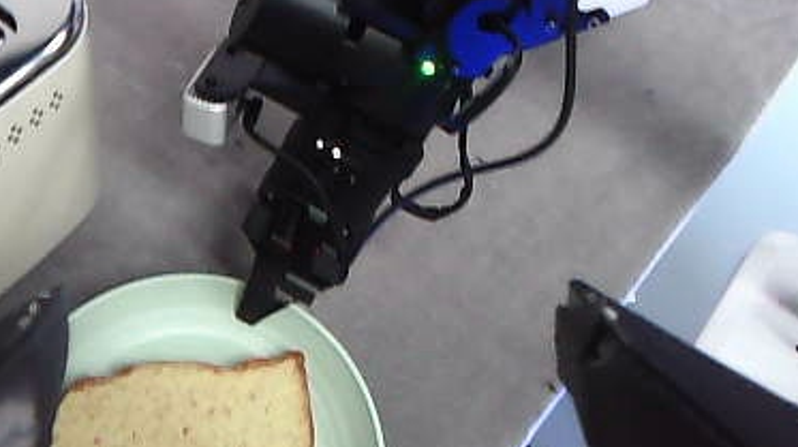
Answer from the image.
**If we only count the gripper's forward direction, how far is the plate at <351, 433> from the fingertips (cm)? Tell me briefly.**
31.4 cm.

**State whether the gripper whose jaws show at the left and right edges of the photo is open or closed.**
It is open.

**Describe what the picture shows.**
A black robot arm with a blue part reaches over a grey surface toward a light green plate holding a slice of bread, with a cream-coloured appliance on the left and dark gripper jaws at the edges.

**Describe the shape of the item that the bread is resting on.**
It is round.

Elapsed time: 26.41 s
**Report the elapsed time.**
26.41 s

